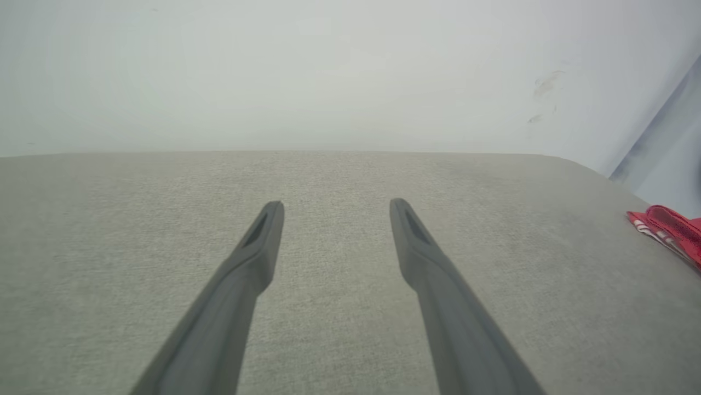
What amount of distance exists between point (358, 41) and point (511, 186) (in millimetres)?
373

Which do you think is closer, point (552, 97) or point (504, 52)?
point (504, 52)

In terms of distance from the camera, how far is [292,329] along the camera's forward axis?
18.1cm

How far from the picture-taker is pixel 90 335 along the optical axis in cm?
15.8

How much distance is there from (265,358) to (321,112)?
0.480 metres

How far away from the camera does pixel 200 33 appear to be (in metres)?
0.439

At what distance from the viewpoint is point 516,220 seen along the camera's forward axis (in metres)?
0.315

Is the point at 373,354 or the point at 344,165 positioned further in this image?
the point at 344,165

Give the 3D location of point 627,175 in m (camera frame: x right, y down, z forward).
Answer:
(0.985, -0.042, 0.900)

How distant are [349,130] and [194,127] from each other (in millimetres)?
312

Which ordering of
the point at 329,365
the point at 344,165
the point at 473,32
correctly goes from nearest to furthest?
the point at 329,365 → the point at 344,165 → the point at 473,32

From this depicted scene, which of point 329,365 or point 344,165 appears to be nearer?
point 329,365

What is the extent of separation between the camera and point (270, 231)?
8.4cm

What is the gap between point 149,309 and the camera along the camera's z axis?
0.177m

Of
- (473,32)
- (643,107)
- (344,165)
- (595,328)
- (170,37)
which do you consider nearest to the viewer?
(595,328)

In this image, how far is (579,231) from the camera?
0.318 meters

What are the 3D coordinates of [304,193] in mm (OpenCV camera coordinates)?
(-52, 6, 309)

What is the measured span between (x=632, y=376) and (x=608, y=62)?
0.822m

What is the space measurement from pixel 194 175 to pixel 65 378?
22.4cm

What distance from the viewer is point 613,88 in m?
0.719

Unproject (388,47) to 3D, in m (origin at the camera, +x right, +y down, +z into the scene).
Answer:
(0.077, -0.278, 0.527)

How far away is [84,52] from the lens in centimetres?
41.3

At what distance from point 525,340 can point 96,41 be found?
0.679m
